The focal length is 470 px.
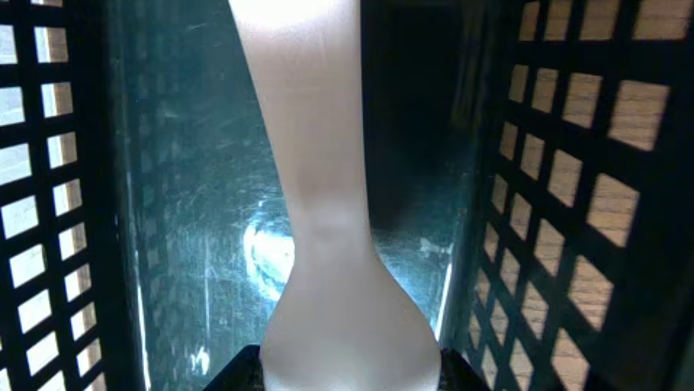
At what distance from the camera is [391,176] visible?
13.7cm

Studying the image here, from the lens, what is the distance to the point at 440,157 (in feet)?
0.44

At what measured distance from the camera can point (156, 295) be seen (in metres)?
0.16

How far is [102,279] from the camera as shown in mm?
150

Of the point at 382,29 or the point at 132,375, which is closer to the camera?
the point at 382,29

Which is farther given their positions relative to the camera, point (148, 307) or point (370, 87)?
point (148, 307)

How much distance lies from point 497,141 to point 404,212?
33 mm

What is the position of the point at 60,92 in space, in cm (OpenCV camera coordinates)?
(-8.2, -3.0, 13.6)

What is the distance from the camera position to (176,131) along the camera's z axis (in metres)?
0.14

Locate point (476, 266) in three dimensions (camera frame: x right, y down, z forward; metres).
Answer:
(0.039, 0.021, 0.140)

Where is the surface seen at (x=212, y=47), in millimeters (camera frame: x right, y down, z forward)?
(-37, -41, 133)

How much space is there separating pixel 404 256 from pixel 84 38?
0.366 feet

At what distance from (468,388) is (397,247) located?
0.233 feet

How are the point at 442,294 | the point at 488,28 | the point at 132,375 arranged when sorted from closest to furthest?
the point at 488,28, the point at 442,294, the point at 132,375

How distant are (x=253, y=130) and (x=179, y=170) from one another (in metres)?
0.03

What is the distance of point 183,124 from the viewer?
140 millimetres

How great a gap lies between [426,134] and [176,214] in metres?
0.08

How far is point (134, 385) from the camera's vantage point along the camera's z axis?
0.17m

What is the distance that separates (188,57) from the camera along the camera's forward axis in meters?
0.13

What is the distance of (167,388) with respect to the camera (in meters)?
0.17

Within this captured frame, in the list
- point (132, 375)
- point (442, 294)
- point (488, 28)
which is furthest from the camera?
point (132, 375)

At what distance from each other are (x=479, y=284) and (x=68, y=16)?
0.458ft
